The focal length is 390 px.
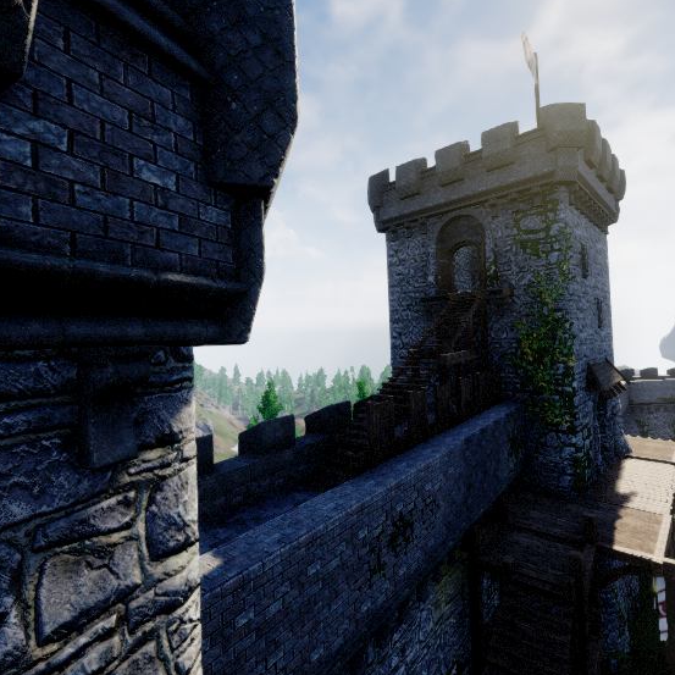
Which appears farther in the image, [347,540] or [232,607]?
[347,540]

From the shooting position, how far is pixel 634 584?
1891cm

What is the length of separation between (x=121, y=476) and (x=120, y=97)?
2705 mm

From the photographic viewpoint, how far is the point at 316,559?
23.5 feet

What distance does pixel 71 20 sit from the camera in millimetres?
2326

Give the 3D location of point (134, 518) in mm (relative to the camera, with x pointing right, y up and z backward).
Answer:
(-1580, -1409, -3127)

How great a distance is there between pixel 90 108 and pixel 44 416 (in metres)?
1.99

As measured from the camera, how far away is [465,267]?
27.3 meters

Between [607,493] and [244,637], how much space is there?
1812 centimetres

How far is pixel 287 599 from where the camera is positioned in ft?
21.6

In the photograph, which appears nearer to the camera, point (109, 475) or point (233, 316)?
point (109, 475)

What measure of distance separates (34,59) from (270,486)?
1106 centimetres

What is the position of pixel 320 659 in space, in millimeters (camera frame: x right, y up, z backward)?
(-293, -5755, -7157)

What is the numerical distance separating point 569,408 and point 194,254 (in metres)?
18.4

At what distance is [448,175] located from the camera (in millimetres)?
19750

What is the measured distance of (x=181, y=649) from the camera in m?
3.47

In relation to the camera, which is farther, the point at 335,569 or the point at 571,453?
the point at 571,453

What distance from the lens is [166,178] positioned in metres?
2.88

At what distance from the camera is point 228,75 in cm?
324

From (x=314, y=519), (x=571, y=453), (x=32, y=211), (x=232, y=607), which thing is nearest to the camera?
(x=32, y=211)

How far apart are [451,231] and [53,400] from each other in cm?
2122

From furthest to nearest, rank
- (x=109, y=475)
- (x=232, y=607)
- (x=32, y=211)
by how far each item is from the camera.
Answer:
1. (x=232, y=607)
2. (x=109, y=475)
3. (x=32, y=211)

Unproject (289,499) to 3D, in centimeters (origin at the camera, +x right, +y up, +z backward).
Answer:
(-131, -451, -1103)
